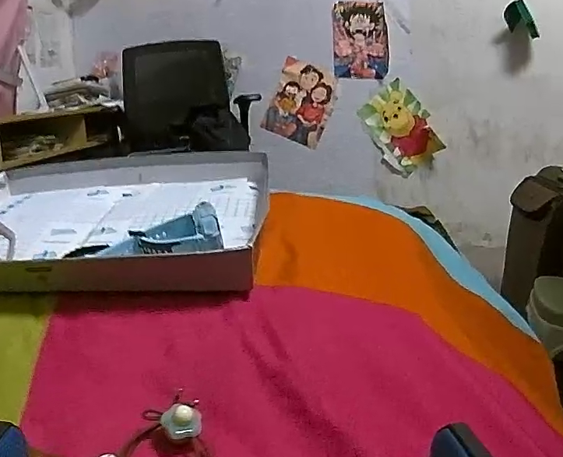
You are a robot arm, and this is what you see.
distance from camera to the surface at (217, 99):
200.6 centimeters
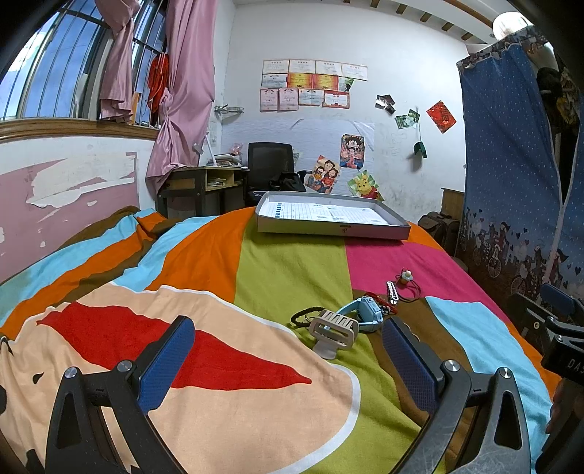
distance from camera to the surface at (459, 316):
30.3 centimeters
